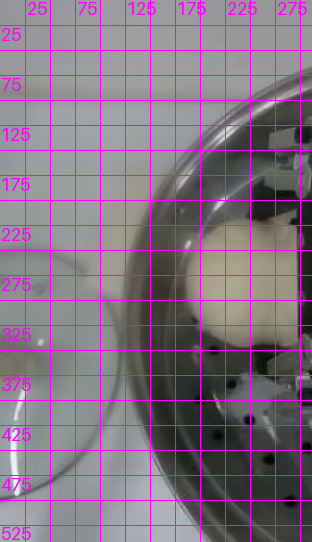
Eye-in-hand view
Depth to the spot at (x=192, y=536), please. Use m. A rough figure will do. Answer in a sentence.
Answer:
Looking through the camera, the spot at (x=192, y=536) is about 0.35 m away.
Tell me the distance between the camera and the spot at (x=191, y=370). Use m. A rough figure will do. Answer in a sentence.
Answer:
From the lens, the spot at (x=191, y=370) is about 0.26 m away.
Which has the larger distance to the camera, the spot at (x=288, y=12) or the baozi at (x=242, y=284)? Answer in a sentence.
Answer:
Between the spot at (x=288, y=12) and the baozi at (x=242, y=284), the object deeper in the scene is the spot at (x=288, y=12).
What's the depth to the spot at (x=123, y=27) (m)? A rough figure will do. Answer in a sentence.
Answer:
The depth of the spot at (x=123, y=27) is 0.46 m.
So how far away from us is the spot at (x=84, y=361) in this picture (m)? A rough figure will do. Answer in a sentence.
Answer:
The spot at (x=84, y=361) has a depth from the camera of 0.44 m.
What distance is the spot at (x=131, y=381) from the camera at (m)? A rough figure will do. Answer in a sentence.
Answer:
The spot at (x=131, y=381) appears at a camera distance of 0.23 m.
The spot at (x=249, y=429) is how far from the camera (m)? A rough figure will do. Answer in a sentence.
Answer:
The distance from the camera to the spot at (x=249, y=429) comes out to 0.24 m.
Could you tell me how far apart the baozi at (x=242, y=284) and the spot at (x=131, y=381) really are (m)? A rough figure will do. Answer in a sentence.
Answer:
A straight line from the baozi at (x=242, y=284) to the spot at (x=131, y=381) would be 0.09 m long.
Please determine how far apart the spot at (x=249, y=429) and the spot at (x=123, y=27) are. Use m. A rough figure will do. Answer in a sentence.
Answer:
A straight line from the spot at (x=249, y=429) to the spot at (x=123, y=27) would be 0.43 m long.
